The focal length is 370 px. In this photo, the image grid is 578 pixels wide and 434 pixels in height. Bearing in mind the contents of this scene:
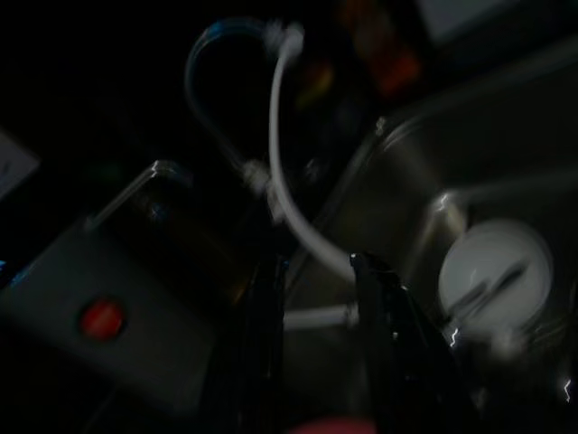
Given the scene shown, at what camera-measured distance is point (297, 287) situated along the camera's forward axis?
48.4cm

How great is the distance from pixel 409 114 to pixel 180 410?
1.808 feet

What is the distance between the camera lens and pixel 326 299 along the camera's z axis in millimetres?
507

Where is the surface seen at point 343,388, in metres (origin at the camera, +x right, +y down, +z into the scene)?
(0.067, 0.223, 0.477)

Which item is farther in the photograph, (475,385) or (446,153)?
(446,153)

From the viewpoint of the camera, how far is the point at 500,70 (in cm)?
50.7

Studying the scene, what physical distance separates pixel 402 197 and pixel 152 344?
447 mm

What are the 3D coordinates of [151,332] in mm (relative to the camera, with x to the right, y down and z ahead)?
(-141, 116, 366)

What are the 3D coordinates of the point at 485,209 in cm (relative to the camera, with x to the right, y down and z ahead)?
(31.5, -1.2, 59.9)

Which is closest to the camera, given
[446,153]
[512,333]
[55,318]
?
[55,318]

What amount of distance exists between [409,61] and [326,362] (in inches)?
20.56

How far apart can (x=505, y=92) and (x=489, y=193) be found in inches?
6.48

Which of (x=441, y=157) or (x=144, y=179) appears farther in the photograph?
(x=441, y=157)

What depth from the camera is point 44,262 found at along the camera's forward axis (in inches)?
11.80

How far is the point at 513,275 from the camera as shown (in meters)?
0.481

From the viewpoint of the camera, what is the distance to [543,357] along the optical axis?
0.397 m

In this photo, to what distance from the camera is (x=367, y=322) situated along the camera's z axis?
8.6 centimetres

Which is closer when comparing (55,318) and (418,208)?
(55,318)

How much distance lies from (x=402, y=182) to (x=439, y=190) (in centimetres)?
7.2

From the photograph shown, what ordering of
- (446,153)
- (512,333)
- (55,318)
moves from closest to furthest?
1. (55,318)
2. (512,333)
3. (446,153)

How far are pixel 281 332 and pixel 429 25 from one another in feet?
2.539

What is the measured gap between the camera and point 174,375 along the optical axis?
0.387 meters

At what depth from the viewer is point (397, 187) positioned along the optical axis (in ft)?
2.051
